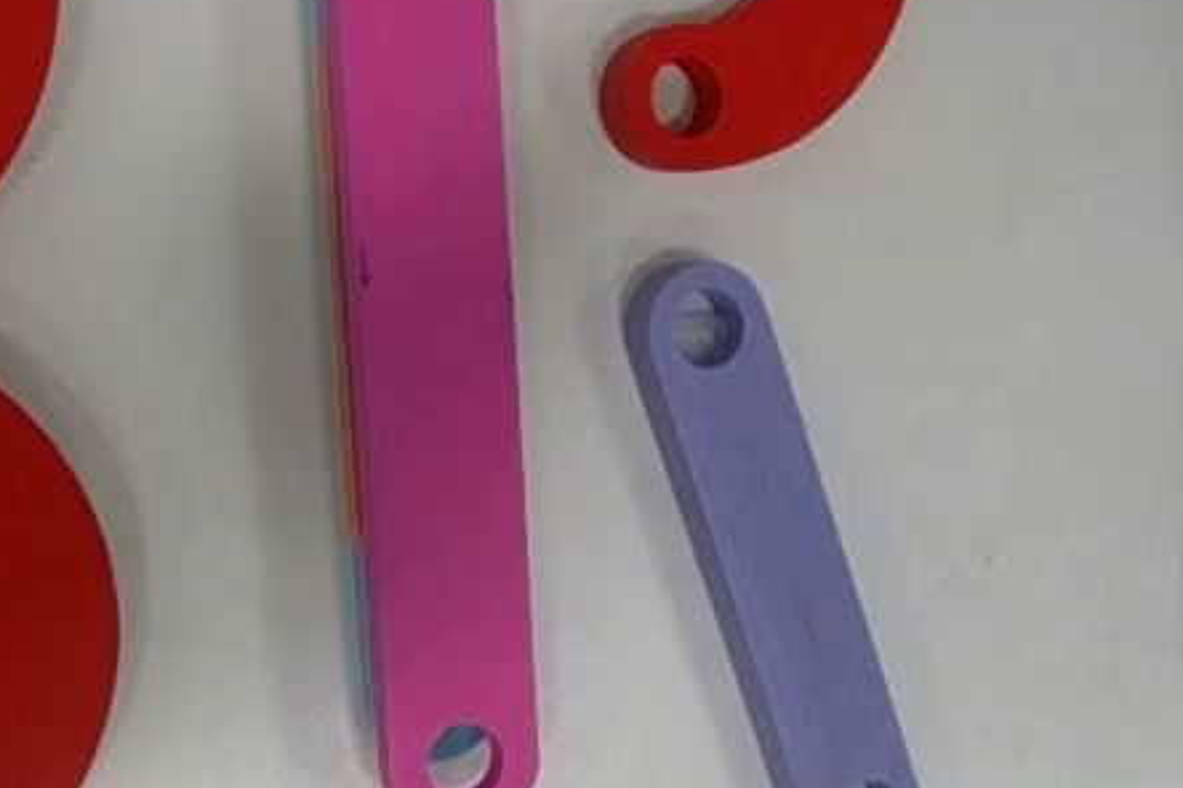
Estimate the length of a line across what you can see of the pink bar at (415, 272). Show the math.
Physical span ≈ 2.0 cm
Endpoints: (342, 277), (509, 266)
Apparent span = √((509 - 342)² + (277 - 266)²) = 167 px
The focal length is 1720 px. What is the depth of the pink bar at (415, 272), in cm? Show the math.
Depth = focal length × physical span / apparent span = 1720 × 2.0 / 167 = 20.6 cm
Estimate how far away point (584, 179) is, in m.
0.218
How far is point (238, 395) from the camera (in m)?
0.205
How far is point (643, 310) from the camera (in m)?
0.219
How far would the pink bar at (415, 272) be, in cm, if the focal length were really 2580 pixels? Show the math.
Depth = focal length × physical span / apparent span = 2580 × 2.0 / 167 = 30.9 cm
